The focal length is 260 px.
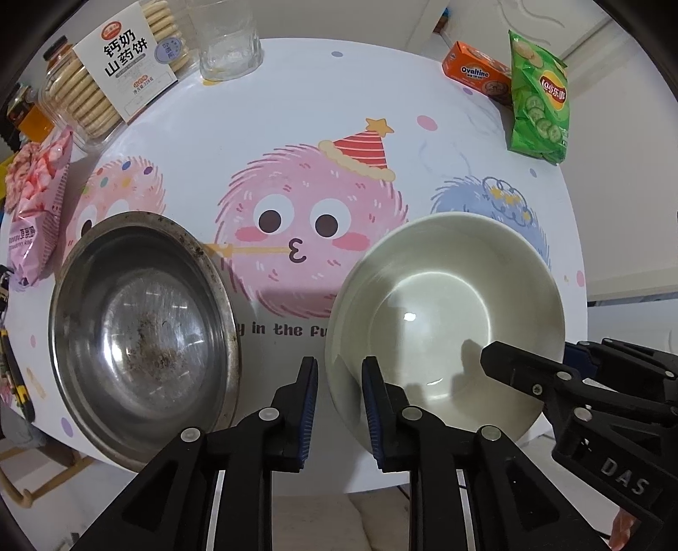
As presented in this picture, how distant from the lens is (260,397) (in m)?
0.183

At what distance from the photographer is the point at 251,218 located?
0.635ft

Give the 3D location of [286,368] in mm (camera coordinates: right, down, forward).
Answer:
(-41, 53, 189)

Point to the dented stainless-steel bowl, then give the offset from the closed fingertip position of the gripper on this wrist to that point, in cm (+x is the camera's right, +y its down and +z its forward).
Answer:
[140, 335], offset (-16.5, -0.4, 3.7)

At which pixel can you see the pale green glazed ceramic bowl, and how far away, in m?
[444, 322], 0.148 m

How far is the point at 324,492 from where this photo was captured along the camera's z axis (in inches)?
7.23

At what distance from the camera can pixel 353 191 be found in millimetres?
209

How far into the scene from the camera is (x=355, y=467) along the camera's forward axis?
7.48 inches

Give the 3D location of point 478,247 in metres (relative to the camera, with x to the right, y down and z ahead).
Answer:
(0.071, -0.026, 0.120)

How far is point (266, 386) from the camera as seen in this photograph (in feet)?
0.608

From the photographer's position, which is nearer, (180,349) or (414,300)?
(414,300)

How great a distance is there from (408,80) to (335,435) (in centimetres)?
39.8

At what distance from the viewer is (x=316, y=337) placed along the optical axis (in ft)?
0.637

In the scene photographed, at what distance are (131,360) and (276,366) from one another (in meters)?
0.130

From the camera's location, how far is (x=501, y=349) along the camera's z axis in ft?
0.353

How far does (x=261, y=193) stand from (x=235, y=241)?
0.150ft

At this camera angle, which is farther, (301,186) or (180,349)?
(301,186)

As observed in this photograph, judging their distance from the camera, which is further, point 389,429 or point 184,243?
point 184,243

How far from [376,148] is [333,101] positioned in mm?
75
